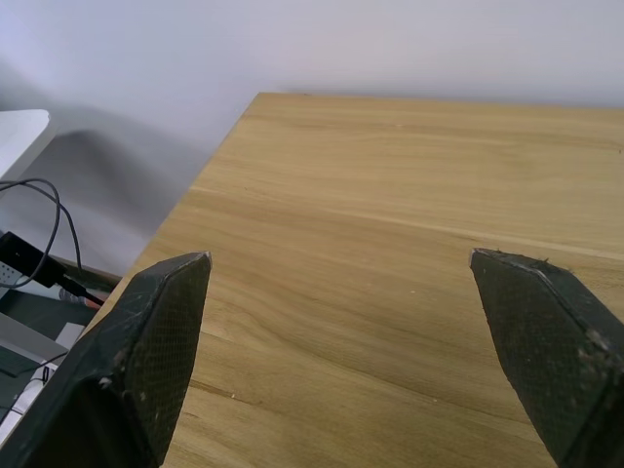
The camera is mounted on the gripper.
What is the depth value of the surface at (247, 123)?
35.0 cm
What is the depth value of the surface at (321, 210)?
24.5 cm
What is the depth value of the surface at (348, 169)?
26.9 cm
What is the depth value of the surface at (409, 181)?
24.8 cm
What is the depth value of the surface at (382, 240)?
21.8 cm
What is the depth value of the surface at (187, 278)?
8.2 cm
